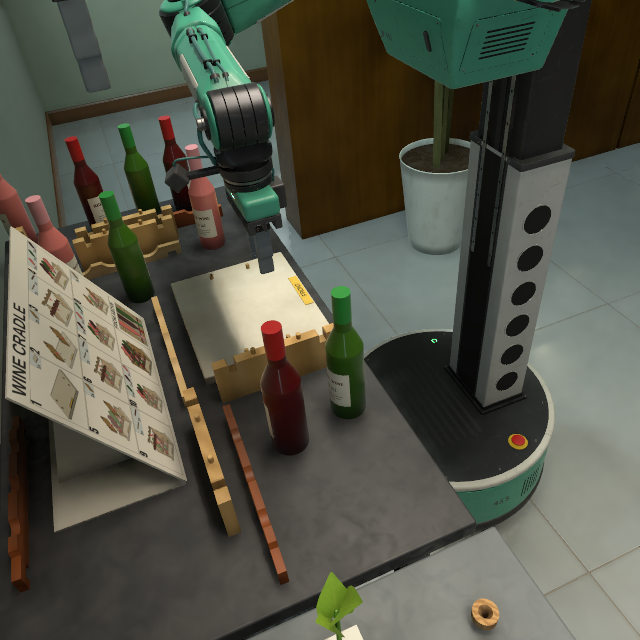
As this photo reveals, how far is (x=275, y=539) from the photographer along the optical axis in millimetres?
745

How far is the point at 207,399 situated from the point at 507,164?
72.3 cm

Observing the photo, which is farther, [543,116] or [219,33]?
[543,116]

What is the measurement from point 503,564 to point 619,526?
1074 millimetres

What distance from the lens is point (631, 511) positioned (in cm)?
159.0

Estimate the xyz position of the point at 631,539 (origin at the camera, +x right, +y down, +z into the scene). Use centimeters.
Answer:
(82.2, 57.9, 153.0)

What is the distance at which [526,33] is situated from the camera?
0.868 metres

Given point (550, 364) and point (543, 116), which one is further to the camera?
point (550, 364)

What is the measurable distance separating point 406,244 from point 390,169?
0.369 meters

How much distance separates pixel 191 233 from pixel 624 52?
256.0 centimetres

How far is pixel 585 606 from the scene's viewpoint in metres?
1.412

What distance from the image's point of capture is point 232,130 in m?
0.685

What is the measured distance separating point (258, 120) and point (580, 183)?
2.723 meters

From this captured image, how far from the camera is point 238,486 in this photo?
856 millimetres

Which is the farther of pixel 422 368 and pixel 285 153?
pixel 285 153

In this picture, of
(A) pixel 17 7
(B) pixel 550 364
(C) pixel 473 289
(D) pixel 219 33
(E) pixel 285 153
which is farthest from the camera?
(A) pixel 17 7

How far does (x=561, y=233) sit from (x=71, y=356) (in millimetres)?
2361

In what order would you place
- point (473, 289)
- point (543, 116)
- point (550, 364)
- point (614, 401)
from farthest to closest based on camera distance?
1. point (550, 364)
2. point (614, 401)
3. point (473, 289)
4. point (543, 116)

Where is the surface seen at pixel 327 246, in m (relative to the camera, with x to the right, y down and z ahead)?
(0.035, -0.343, 2.705)

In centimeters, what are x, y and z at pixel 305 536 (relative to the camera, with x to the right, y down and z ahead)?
(-2.0, 29.4, 78.8)

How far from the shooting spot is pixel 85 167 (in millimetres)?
1338

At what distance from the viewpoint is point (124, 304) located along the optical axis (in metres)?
1.217

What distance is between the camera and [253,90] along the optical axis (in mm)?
686
